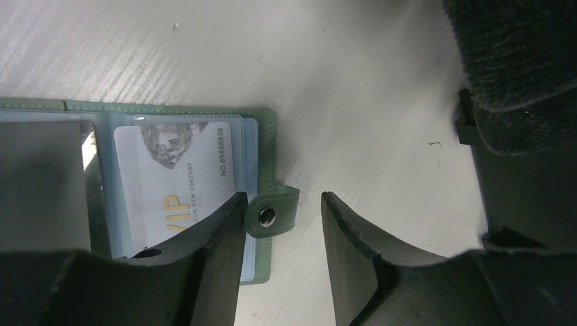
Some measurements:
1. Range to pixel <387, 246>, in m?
about 0.08 meters
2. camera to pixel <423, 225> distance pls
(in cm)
about 20 centimeters
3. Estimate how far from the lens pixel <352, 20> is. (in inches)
about 6 inches
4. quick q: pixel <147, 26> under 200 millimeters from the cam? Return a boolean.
true
